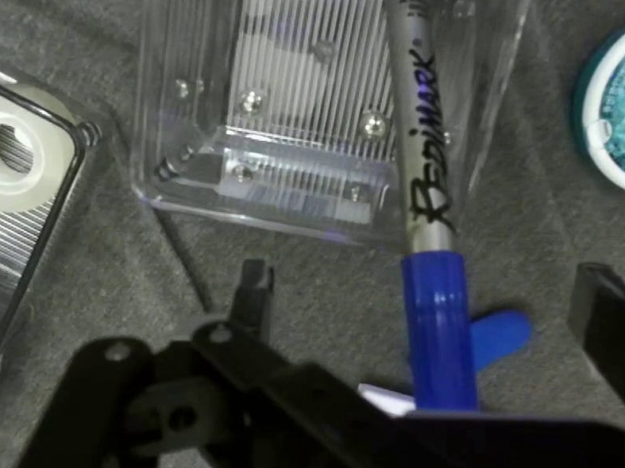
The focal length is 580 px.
The surface at (461, 389) lies at a distance from the surface at (572, 216) of about 15.9 cm.
The z-distance from the camera to the surface at (488, 354) is 28.3 cm.
The actual distance between the surface at (488, 354) and the surface at (192, 421) is close to 20.1 cm.
